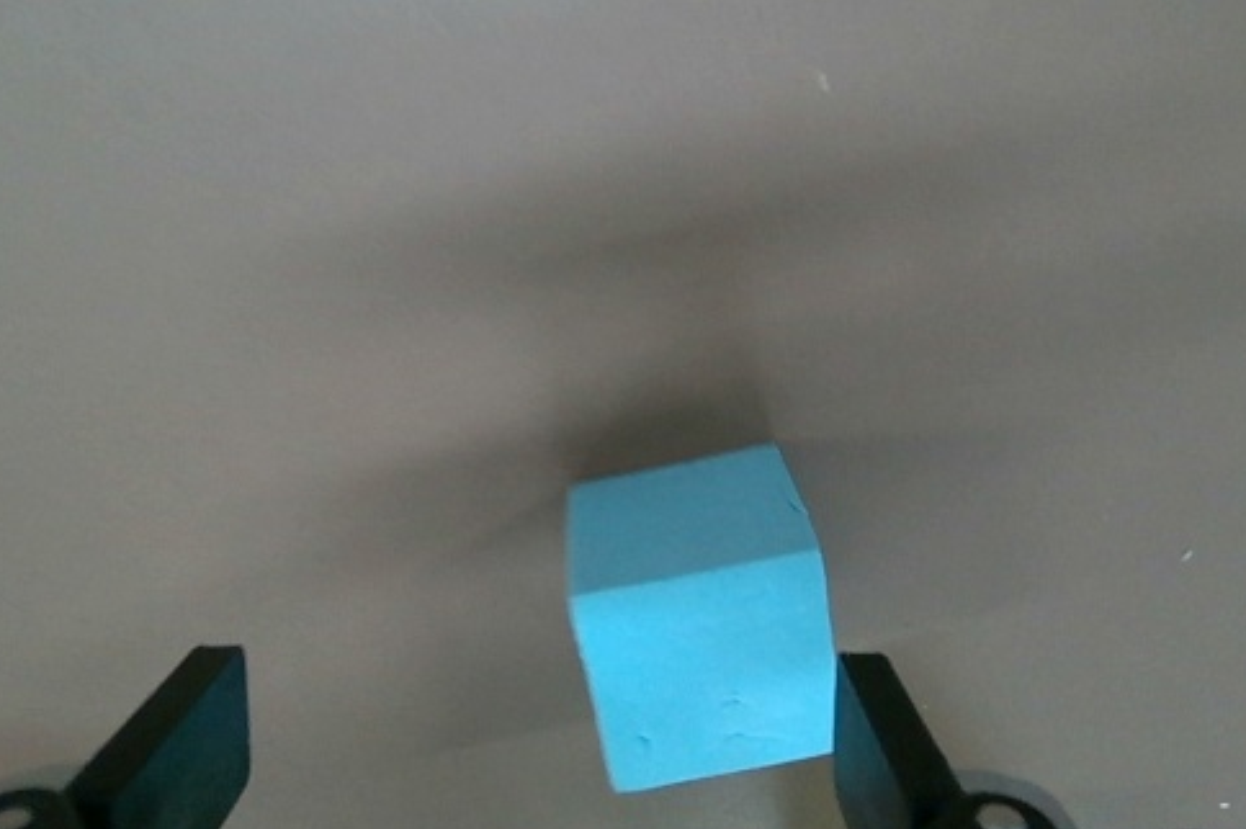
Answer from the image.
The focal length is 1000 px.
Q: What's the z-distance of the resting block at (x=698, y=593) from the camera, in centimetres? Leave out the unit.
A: 23.9
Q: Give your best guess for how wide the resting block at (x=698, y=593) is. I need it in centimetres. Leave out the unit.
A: 6.1
